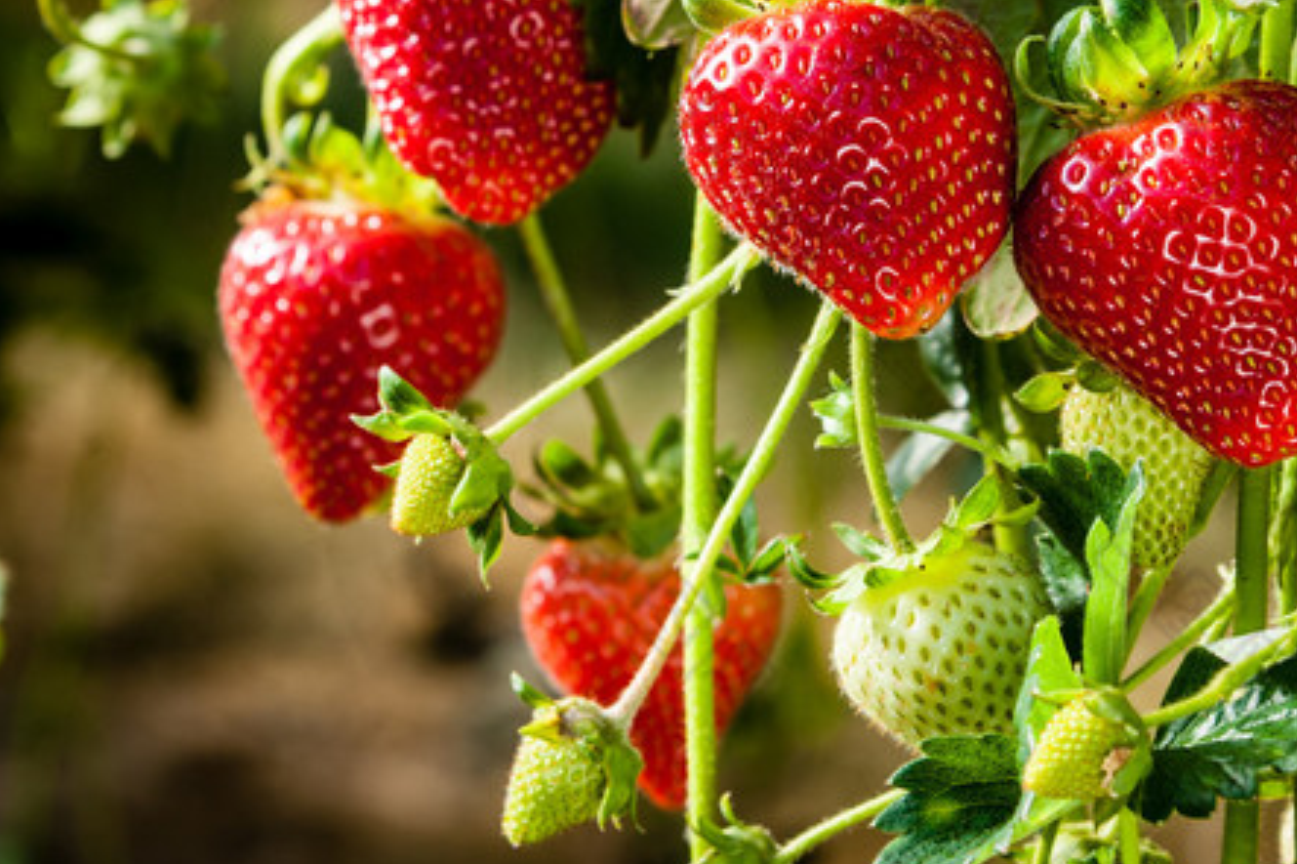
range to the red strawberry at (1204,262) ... 315 mm
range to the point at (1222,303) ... 315 mm
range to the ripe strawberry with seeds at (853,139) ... 318 mm
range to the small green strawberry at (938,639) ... 340 mm
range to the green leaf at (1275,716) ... 301 mm
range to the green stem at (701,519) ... 358 mm
